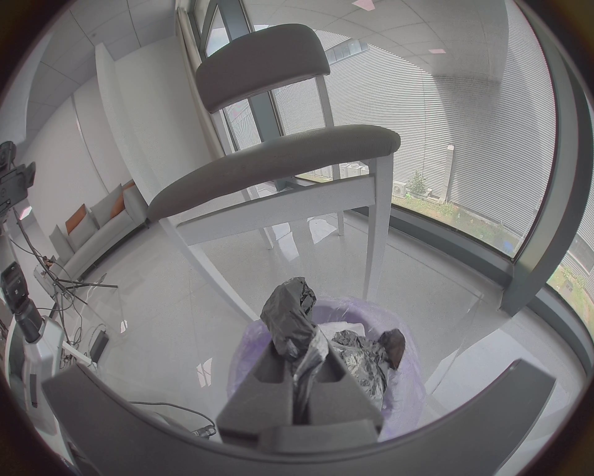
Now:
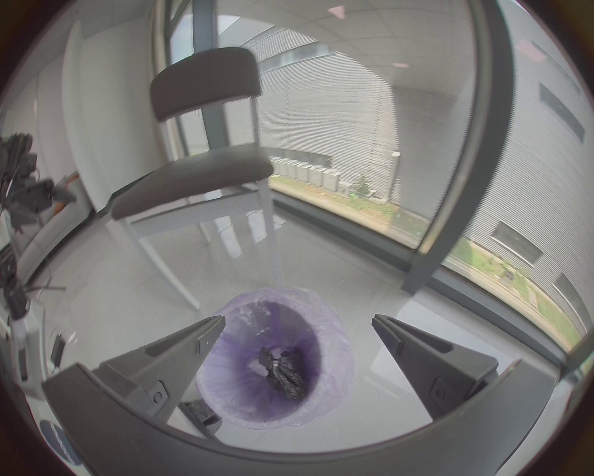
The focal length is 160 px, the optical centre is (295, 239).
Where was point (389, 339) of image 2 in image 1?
on the gripper
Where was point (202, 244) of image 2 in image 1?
[266, 247]
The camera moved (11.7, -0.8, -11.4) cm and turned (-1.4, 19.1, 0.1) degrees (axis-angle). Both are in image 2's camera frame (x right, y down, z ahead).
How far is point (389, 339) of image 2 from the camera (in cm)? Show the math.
Match in image 1: it moves with the camera, so can't triangulate
Depth ≈ 7.0 cm
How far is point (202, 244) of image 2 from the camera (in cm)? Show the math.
Match in image 1: (266, 247)
Lens distortion: too large to triangulate
Depth ≈ 75.1 cm
